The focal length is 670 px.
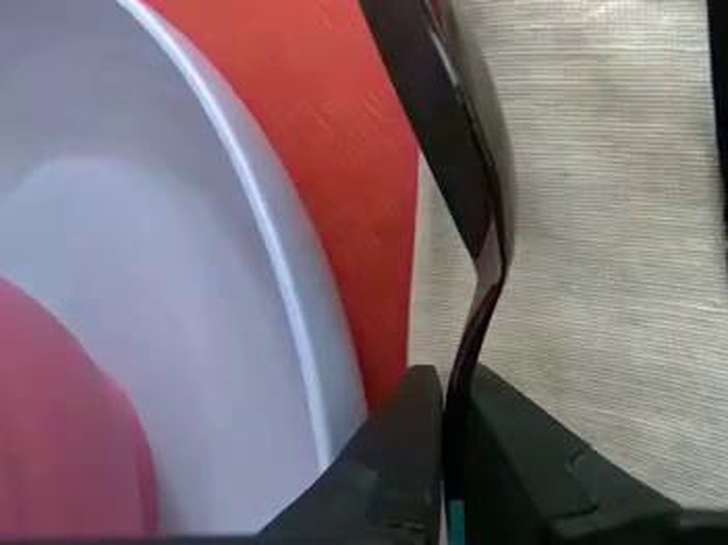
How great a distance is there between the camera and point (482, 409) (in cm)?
8.4

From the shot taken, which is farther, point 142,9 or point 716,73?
point 142,9

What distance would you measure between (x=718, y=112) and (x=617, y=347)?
1.53 inches

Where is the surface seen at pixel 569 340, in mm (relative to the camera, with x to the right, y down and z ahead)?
(35, 12, 113)

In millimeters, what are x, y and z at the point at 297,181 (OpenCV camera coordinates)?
(-15, -21, 154)

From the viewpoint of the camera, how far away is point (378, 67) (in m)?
0.140

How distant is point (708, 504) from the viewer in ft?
0.329

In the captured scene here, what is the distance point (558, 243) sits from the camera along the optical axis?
0.114 metres

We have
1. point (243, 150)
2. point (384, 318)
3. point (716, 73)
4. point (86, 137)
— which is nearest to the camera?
point (716, 73)

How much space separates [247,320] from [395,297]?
4.2cm

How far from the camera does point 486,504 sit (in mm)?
77

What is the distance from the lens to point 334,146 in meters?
0.148

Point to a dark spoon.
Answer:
(432,90)

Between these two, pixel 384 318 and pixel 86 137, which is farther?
pixel 86 137

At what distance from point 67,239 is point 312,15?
0.117 m

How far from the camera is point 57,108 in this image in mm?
204

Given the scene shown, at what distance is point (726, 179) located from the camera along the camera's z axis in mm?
97

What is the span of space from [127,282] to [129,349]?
0.019m

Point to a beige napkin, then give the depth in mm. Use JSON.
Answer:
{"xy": [614, 212], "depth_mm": 108}
